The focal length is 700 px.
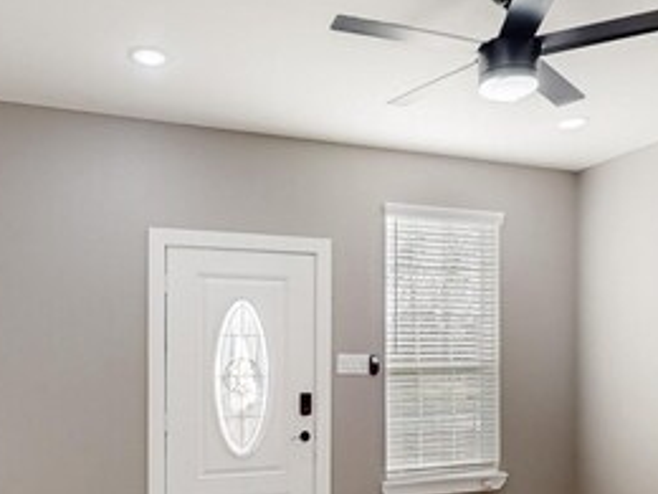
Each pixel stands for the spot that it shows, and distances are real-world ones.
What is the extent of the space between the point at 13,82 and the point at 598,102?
9.89 ft

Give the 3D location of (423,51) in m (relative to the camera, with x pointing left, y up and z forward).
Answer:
(-0.42, 0.83, 3.25)

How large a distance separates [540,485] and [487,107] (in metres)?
2.70

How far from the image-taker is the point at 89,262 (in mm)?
3927

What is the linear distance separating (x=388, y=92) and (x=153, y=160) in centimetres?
141

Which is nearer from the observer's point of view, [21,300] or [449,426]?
[21,300]

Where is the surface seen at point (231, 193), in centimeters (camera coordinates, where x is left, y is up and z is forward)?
(59, 29, 430)

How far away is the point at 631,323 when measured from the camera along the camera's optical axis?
15.3ft

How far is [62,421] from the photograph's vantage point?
147 inches

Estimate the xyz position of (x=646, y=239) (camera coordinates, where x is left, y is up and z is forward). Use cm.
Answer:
(-208, 2, 464)

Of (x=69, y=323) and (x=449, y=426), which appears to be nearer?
(x=69, y=323)

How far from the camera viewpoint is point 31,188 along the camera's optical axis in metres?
3.88

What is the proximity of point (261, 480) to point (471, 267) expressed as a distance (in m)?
2.05

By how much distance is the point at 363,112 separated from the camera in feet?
13.3

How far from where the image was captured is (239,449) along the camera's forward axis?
4.10 m

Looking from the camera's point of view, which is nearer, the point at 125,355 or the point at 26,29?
the point at 26,29

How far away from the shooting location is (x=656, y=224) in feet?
15.0

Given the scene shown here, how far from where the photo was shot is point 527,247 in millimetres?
5087

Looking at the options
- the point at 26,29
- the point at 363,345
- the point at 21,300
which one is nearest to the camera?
the point at 26,29

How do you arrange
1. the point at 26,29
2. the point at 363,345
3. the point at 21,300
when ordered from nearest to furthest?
the point at 26,29 < the point at 21,300 < the point at 363,345

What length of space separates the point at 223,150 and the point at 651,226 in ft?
9.08

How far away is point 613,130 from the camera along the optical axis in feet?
14.3

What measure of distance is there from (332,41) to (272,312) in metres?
1.74
